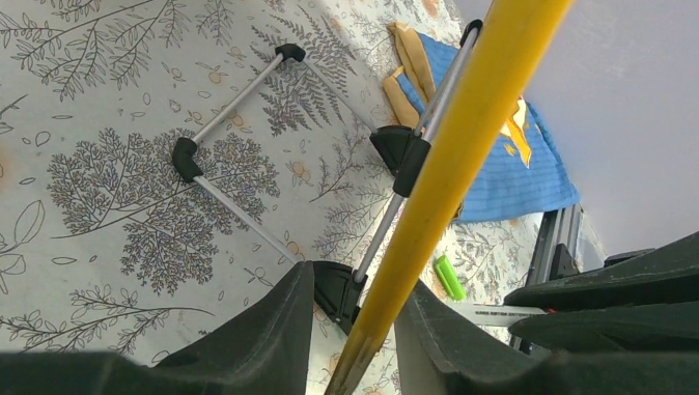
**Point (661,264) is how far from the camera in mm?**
Looks like 195 mm.

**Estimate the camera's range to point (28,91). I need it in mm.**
Looks like 204 mm.

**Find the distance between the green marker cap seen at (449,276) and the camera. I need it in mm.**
392 mm or so.

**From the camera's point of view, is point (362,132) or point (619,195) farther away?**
Point (619,195), it's more distant.

